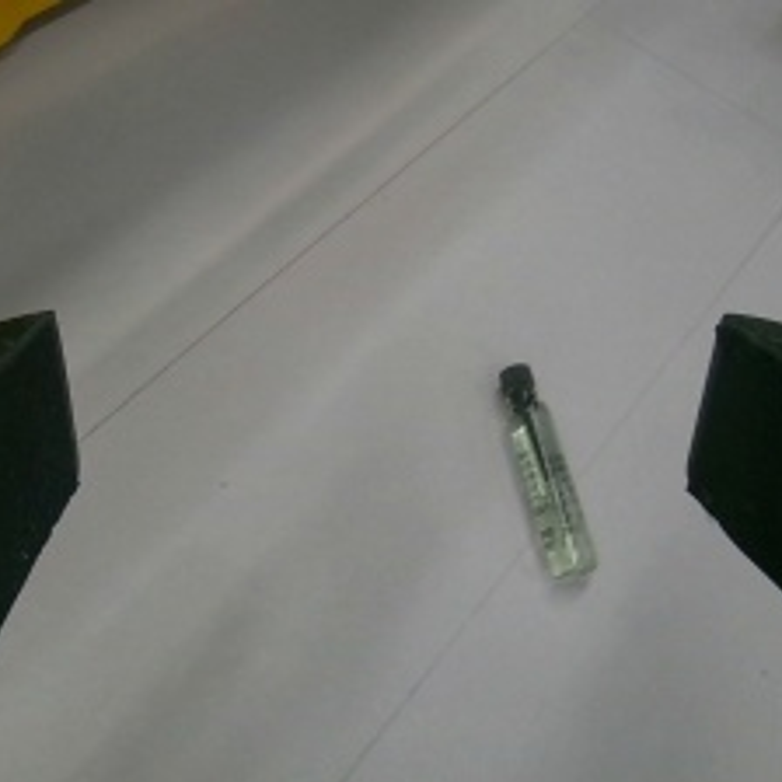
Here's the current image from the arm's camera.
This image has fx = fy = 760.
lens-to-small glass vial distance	7 inches
